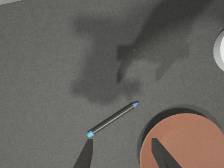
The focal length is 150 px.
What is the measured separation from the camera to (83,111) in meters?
0.28

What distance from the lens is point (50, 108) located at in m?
0.28

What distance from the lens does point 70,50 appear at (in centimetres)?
27.6

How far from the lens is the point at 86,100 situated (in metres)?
0.28

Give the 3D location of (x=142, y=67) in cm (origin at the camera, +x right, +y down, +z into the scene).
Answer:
(5.5, -3.1, 28.4)

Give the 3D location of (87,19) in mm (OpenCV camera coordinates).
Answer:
(-43, -114, 275)

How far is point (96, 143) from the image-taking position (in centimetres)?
28.7

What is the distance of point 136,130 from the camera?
0.29 m

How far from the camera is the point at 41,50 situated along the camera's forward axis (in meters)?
0.27

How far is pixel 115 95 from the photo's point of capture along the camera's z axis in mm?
284

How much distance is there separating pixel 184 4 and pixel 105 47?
16.1 centimetres

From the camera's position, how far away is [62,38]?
27.4cm

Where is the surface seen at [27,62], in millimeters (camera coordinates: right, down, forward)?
(-150, -37, 273)

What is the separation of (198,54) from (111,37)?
164mm
